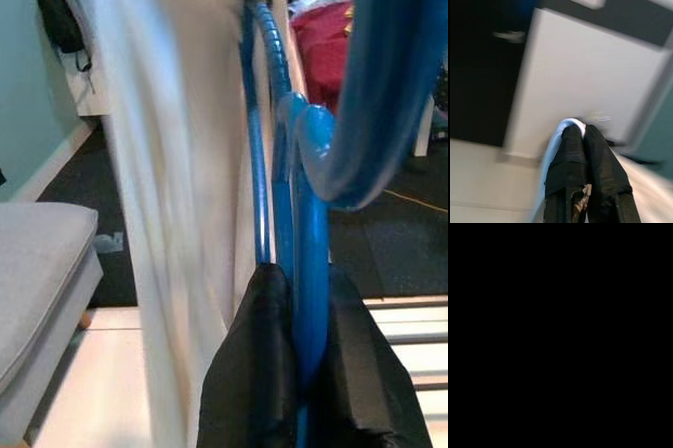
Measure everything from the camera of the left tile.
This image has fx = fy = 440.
[INFO] point [258, 283] camera distance (inches): 3
[INFO] distance from camera to point [21, 275] (inches): 34
[INFO] point [261, 281] observed depth (inches): 3
[INFO] measured depth of point [67, 405] (inches): 39
